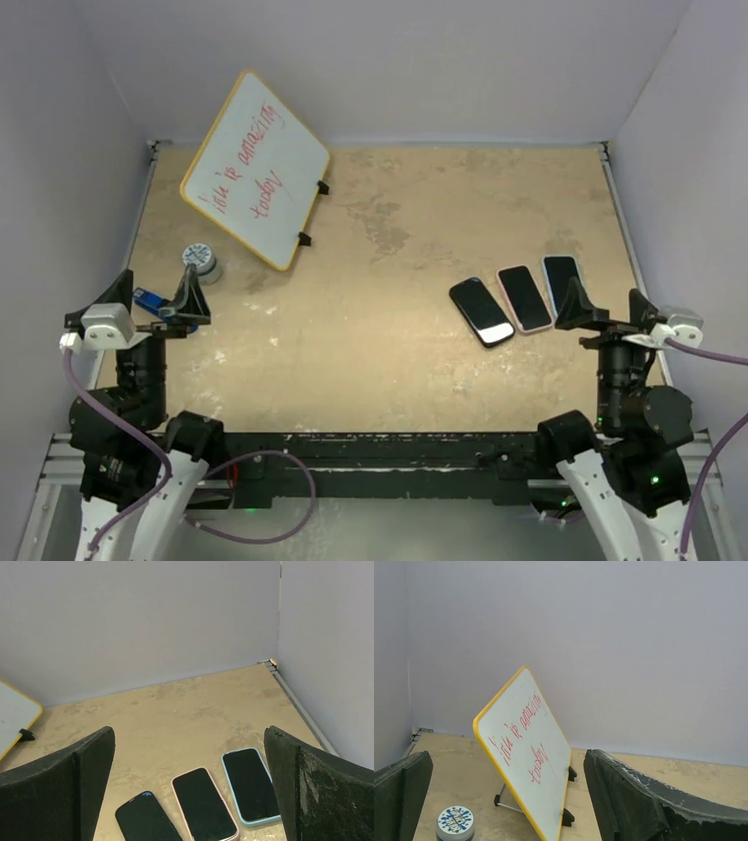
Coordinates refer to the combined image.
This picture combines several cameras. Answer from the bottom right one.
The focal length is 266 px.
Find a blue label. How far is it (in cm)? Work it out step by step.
Position in the image: (454, 828)
Endpoints: (442, 825), (470, 813)
Size in the image = √((470 − 442)² + (825 − 813)²) = 30 px
Real size ≈ 4.8 cm
Depth = focal length × real size ÷ size in the image = 266 × 4.8 ÷ 30 = 42.6 cm
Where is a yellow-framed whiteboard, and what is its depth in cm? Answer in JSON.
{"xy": [526, 751], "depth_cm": 50.2}
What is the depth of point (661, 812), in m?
0.072
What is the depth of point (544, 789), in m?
0.506
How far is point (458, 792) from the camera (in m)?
0.588
